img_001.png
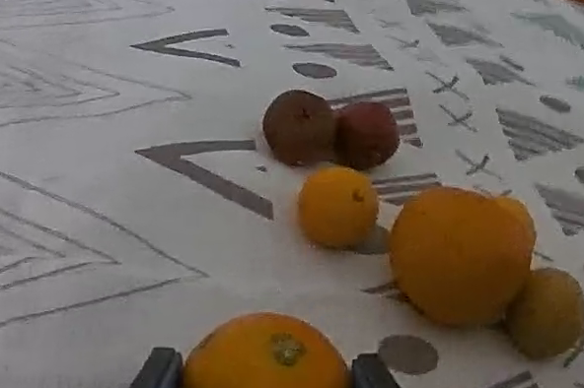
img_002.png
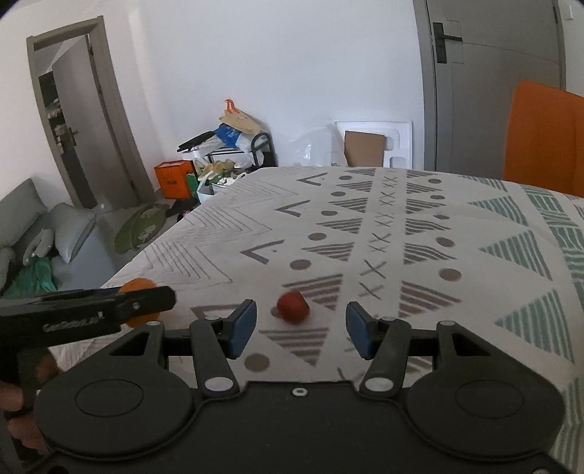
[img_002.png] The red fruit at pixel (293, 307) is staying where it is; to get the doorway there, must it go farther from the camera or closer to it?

closer

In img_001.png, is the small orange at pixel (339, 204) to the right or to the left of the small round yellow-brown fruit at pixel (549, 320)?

left

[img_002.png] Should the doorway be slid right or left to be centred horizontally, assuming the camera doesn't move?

left

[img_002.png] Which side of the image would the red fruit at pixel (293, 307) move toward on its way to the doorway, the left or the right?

right

